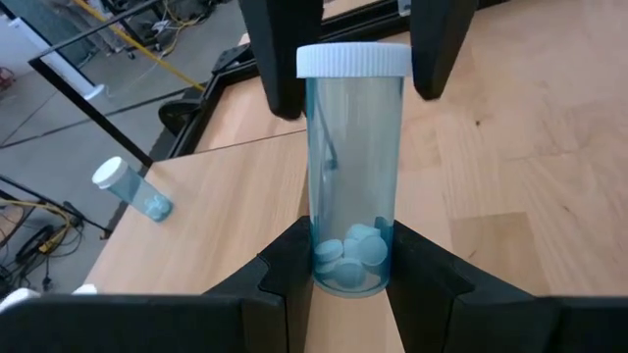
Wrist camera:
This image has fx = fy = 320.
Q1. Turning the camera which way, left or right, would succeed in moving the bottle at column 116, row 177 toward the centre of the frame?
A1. left

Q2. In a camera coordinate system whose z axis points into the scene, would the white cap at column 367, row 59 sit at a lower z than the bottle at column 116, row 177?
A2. yes

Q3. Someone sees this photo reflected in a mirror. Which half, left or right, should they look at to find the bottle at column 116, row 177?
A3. right

